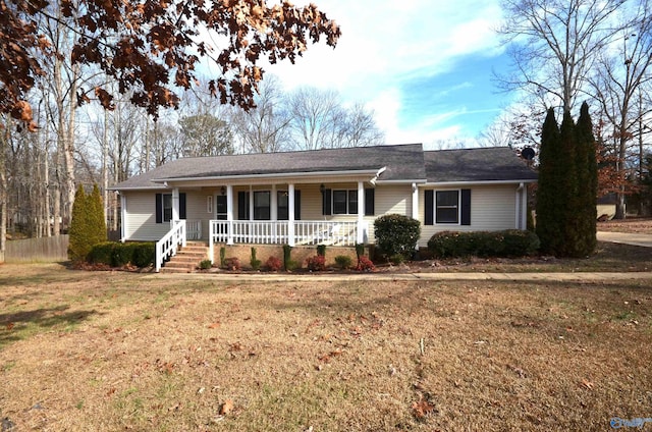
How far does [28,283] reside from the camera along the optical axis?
375 inches

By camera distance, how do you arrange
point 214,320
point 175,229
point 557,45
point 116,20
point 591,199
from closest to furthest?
point 116,20 → point 214,320 → point 591,199 → point 175,229 → point 557,45

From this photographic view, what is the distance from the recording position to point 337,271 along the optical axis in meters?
10.8

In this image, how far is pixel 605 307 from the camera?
529cm

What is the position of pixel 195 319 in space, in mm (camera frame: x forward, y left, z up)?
(5555, 2229, -1761)

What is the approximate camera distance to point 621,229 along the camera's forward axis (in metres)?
18.0

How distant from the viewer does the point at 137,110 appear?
29.6 m

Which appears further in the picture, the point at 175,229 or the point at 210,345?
the point at 175,229

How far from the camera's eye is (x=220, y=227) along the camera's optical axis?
13289mm

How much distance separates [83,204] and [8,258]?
6.50 m

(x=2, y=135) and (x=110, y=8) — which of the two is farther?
(x=2, y=135)

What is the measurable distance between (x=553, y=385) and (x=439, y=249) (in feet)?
28.3

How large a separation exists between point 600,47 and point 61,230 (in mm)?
47170

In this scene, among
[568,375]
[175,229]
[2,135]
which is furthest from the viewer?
[2,135]

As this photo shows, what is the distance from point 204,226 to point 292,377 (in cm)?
1323

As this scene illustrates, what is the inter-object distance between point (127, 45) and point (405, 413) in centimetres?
496

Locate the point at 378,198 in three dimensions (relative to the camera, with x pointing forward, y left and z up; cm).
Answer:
(1333, -214, 73)

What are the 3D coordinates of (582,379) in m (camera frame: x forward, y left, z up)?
(3.22, -2.53, -1.61)

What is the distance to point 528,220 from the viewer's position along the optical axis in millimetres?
13836

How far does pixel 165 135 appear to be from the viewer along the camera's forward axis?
3378cm

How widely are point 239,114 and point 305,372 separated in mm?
34335

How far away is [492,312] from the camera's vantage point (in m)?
5.26

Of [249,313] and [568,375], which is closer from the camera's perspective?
[568,375]
